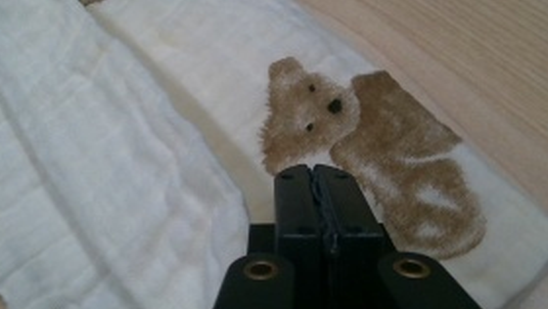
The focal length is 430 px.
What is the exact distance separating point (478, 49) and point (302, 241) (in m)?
0.113

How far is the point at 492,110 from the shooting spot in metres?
0.138

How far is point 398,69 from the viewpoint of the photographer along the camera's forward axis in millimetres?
149

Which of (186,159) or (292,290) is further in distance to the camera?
(186,159)

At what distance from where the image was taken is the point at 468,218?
112 millimetres

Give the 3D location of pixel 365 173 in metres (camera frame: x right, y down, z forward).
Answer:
(0.026, 0.005, 0.122)

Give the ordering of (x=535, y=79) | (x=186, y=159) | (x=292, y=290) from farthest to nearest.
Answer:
1. (x=535, y=79)
2. (x=186, y=159)
3. (x=292, y=290)

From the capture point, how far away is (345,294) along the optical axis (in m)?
0.073

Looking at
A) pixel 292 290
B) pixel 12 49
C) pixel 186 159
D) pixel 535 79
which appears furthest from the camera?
pixel 12 49

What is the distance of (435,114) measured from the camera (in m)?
0.140

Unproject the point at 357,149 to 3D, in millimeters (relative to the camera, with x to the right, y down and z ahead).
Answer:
(24, -1, 125)

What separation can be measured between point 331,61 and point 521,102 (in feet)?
0.207

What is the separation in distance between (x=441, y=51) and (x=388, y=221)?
70 millimetres

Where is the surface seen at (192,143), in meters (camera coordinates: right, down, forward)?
(-0.024, -0.003, 0.124)

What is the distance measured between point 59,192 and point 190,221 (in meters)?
0.060

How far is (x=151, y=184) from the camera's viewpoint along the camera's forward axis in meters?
0.123

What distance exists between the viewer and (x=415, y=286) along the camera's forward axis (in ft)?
0.209

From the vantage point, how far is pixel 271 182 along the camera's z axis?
131 millimetres

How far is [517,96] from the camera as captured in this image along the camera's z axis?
139 mm

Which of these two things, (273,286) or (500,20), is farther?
(500,20)

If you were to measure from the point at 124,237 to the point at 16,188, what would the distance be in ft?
0.155

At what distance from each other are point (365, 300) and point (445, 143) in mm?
66

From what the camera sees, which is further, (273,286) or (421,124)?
(421,124)
